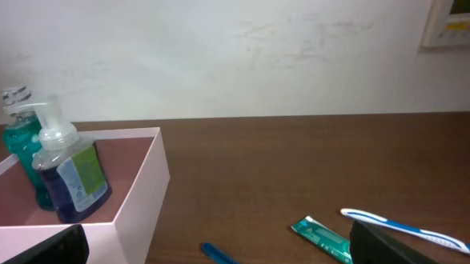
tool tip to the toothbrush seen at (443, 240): 31.4 cm
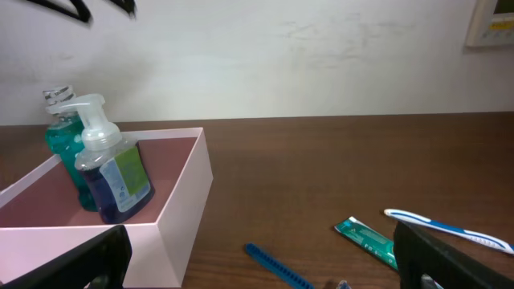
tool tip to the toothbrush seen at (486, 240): 31.4 cm
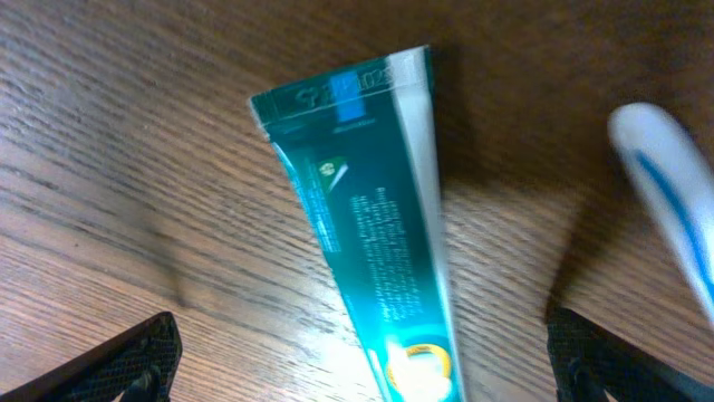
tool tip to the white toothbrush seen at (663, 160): 7.9 cm
